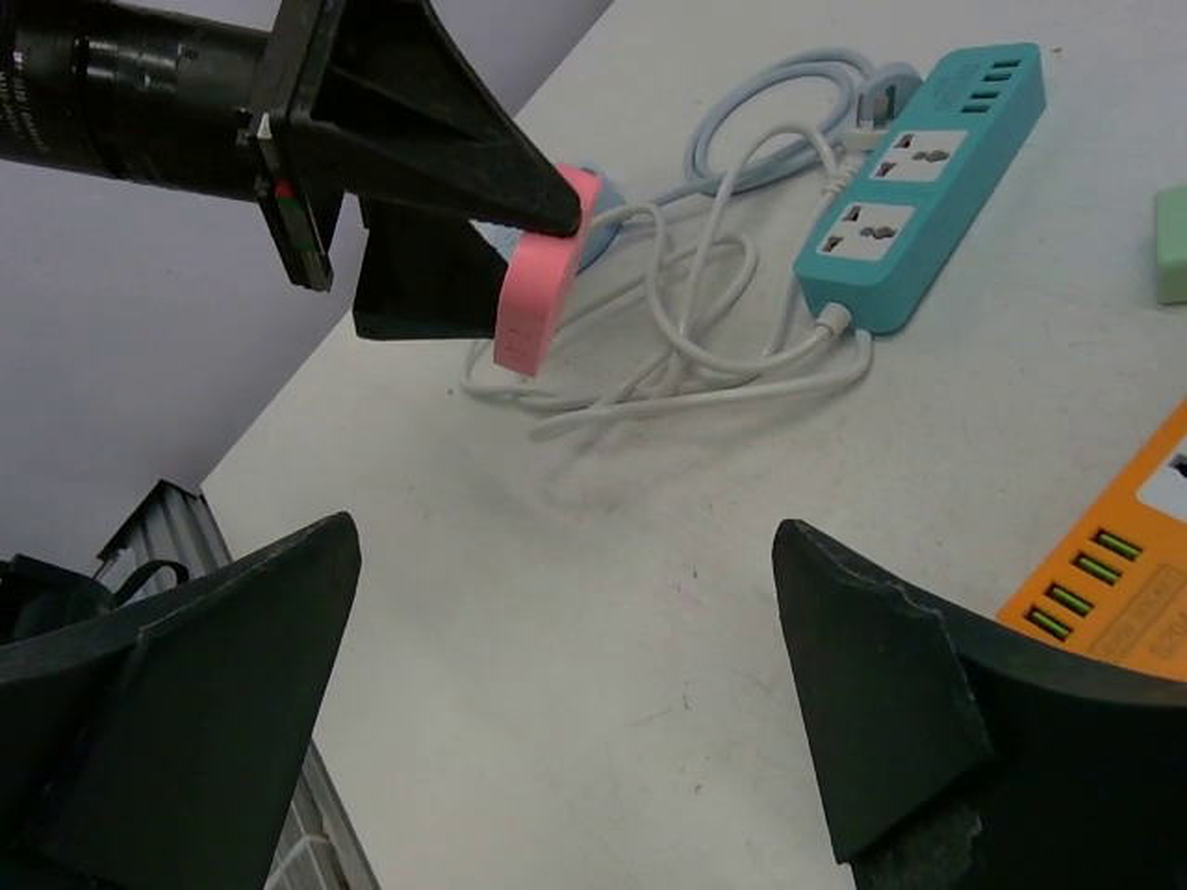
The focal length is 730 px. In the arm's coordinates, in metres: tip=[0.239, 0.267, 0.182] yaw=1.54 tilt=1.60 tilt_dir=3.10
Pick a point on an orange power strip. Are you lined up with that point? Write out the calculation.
Orange power strip: at (1106, 597)
Going straight down, the gripper lands at: (829, 763)
Offset right in the image ≈ 0.096 m
Offset up in the image ≈ 0.020 m
Image right, in the arm's axes = (cos(yaw), sin(yaw)) = (cos(1.54), sin(1.54)) = (0.031, 1.000)
Image up, in the arm's axes = (-sin(yaw), cos(yaw)) = (-1.000, 0.031)
Move = offset right × image right + offset up × image up = 0.096 × (0.031, 1.000) + 0.020 × (-1.000, 0.031) = (-0.017, 0.097) m
Target = tip + move = (0.239, 0.267) + (-0.017, 0.097) = (0.222, 0.364) m
Length of the move = √((-0.017)² + 0.097²) = 0.098 m
Lined up (within 0.02 m)? 0.098 ≥ 0.02, so no
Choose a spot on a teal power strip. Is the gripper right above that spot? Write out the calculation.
Teal power strip: at (876, 254)
Going straight down, the gripper lands at: (829, 763)
Offset right in the image ≈ 0.076 m
Offset up in the image ≈ 0.190 m
Image right, in the arm's axes = (cos(yaw), sin(yaw)) = (cos(1.54), sin(1.54)) = (0.031, 1.000)
Image up, in the arm's axes = (-sin(yaw), cos(yaw)) = (-1.000, 0.031)
Move = offset right × image right + offset up × image up = 0.076 × (0.031, 1.000) + 0.190 × (-1.000, 0.031) = (-0.188, 0.082) m
Target = tip + move = (0.239, 0.267) + (-0.188, 0.082) = (0.051, 0.349) m
Length of the move = √((-0.188)² + 0.082²) = 0.205 m
Lined up (within 0.02 m)? 0.205 ≥ 0.02, so no
